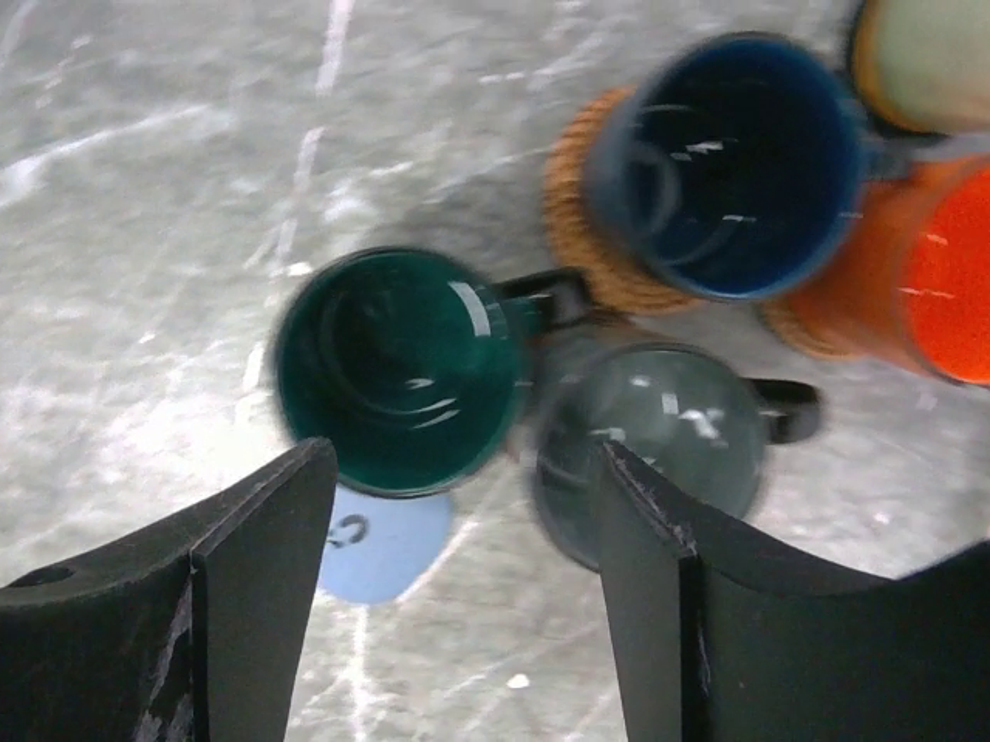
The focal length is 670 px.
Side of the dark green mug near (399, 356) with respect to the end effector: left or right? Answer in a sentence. Relative to my fingers, the dark green mug near (399, 356) is on my left.
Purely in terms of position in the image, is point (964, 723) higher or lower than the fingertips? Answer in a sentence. Point (964, 723) is lower in the image.
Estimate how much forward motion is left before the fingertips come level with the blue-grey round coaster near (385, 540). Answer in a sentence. Depth-wise, along the approach, the blue-grey round coaster near (385, 540) lies in front of the fingers by 2.7 inches.
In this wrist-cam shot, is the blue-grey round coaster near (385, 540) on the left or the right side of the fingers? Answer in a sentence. For alignment with the blue-grey round coaster near (385, 540), the direction of travel is left.
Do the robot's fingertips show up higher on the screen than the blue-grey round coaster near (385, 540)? Yes.
